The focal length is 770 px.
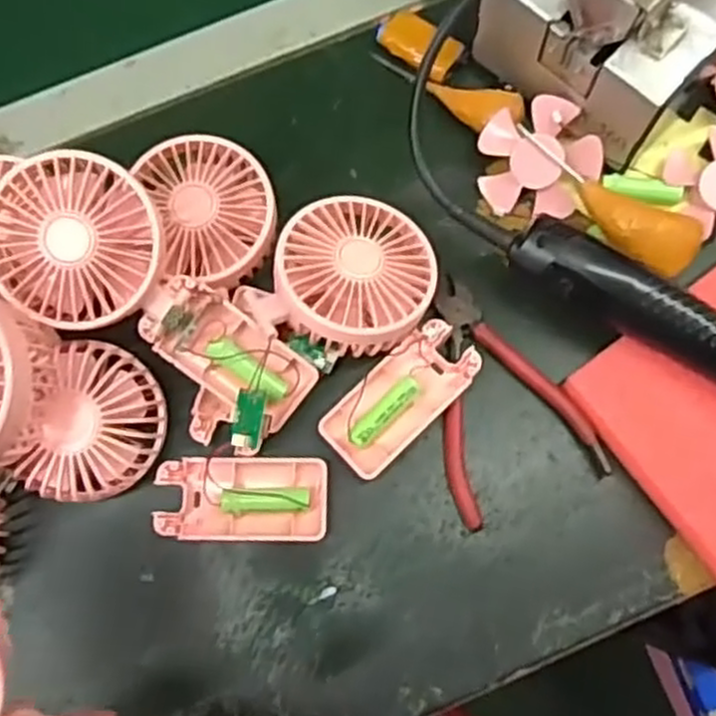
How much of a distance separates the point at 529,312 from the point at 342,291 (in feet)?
0.418

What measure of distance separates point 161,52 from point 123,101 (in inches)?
1.63

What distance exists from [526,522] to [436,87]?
0.272 metres

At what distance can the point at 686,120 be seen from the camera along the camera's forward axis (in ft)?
1.592

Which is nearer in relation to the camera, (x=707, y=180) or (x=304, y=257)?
(x=304, y=257)

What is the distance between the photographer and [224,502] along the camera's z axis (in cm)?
42.7

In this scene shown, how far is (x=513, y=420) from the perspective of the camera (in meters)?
0.450

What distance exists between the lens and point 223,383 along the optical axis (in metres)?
0.432

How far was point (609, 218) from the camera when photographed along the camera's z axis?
444 millimetres

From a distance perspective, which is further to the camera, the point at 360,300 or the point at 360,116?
the point at 360,116

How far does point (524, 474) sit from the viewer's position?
44.4 cm

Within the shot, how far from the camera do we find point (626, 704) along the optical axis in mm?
907

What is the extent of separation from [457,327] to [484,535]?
12.1cm

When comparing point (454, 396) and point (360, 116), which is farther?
point (360, 116)

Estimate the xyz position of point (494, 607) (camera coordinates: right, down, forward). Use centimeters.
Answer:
(7.6, 13.8, 42.1)

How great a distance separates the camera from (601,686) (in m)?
0.925

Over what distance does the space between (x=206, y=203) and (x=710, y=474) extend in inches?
12.84

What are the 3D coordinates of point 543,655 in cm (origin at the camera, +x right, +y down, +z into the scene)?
(10.0, 16.1, 41.1)

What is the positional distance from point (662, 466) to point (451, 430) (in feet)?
0.403

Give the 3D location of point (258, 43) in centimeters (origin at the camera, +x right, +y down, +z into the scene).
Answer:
(-6.4, -20.3, 50.6)

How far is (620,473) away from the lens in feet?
1.447
